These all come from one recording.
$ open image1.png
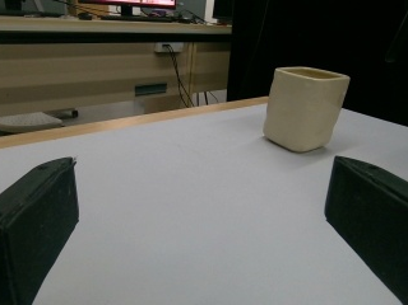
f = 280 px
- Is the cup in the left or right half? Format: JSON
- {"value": "right"}
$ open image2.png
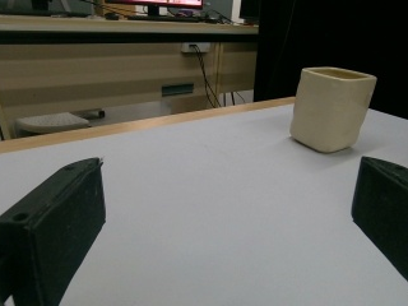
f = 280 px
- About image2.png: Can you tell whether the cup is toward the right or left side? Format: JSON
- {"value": "right"}
